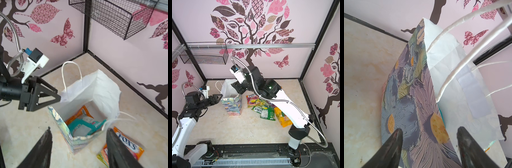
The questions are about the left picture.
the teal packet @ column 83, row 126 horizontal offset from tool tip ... Right: 25 mm
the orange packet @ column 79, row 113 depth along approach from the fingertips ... 325 mm
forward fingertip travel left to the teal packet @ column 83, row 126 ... 231 mm
